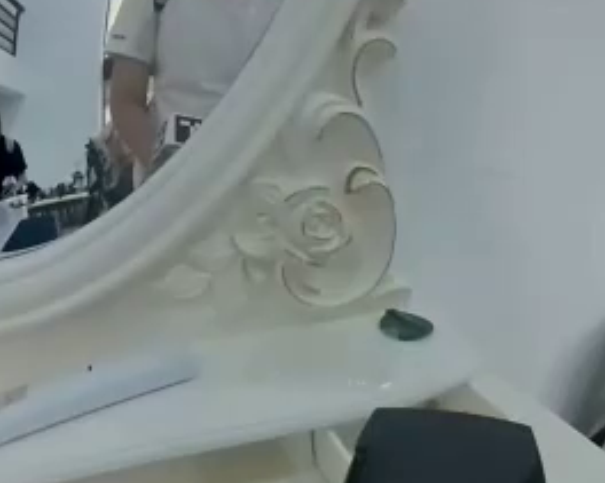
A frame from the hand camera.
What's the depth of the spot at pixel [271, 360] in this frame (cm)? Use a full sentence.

As far as I can tell, the spot at pixel [271, 360] is 27.9 cm from the camera.

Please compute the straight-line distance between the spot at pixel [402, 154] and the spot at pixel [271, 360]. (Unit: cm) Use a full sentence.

Going straight from the spot at pixel [402, 154] to the spot at pixel [271, 360] covers 24.8 cm.

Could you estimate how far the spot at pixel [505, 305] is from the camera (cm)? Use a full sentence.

As far as I can tell, the spot at pixel [505, 305] is 48.1 cm from the camera.

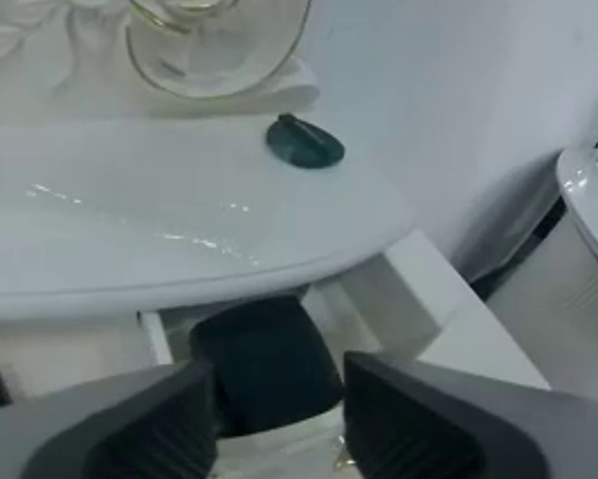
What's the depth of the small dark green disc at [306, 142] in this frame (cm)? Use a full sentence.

As far as I can tell, the small dark green disc at [306, 142] is 21.5 cm from the camera.

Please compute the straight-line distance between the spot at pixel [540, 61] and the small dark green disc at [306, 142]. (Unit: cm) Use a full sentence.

Going straight from the spot at pixel [540, 61] to the small dark green disc at [306, 142] covers 49.7 cm.

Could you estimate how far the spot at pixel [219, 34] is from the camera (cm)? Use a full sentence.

As far as I can tell, the spot at pixel [219, 34] is 17.5 cm from the camera.

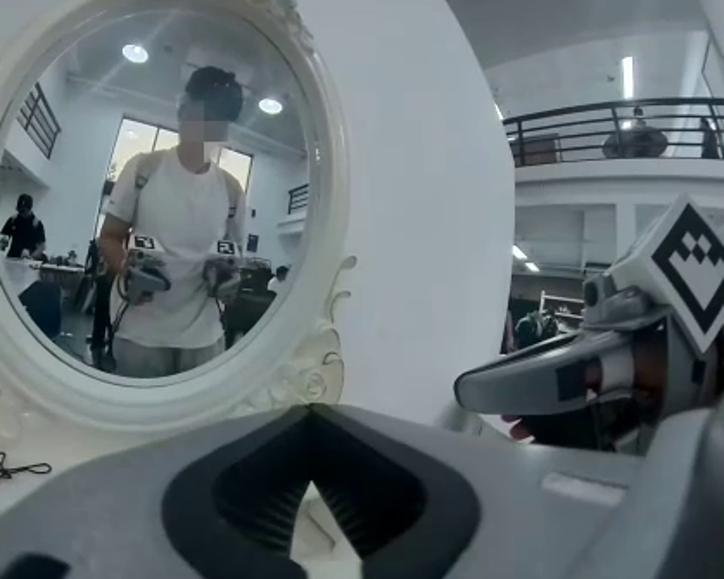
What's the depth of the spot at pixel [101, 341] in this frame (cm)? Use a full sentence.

As far as I can tell, the spot at pixel [101, 341] is 21.7 cm from the camera.

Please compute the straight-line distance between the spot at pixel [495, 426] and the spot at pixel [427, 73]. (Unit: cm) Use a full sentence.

Going straight from the spot at pixel [495, 426] to the spot at pixel [427, 73] covers 113.2 cm.

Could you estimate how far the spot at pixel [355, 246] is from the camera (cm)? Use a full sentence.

As far as I can tell, the spot at pixel [355, 246] is 49.5 cm from the camera.

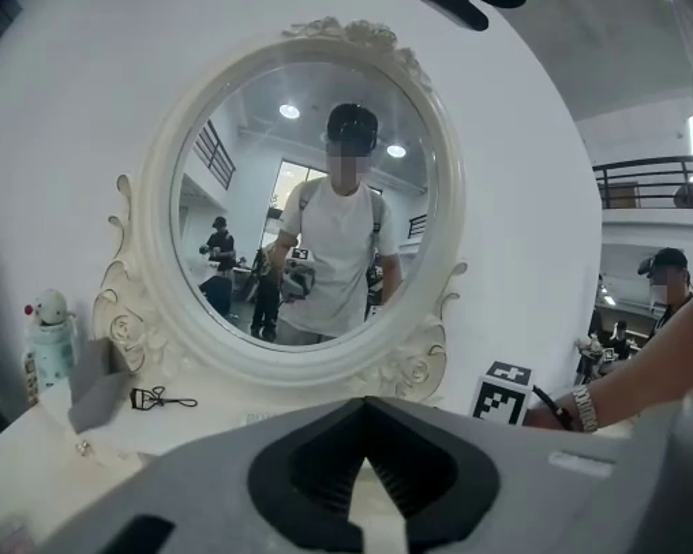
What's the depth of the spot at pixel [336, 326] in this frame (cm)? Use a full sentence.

As far as I can tell, the spot at pixel [336, 326] is 35.6 cm from the camera.

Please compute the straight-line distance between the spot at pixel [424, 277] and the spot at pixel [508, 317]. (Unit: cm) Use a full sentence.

Going straight from the spot at pixel [424, 277] to the spot at pixel [508, 317] covers 36.2 cm.

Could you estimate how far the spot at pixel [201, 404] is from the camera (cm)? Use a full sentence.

As far as I can tell, the spot at pixel [201, 404] is 25.2 cm from the camera.

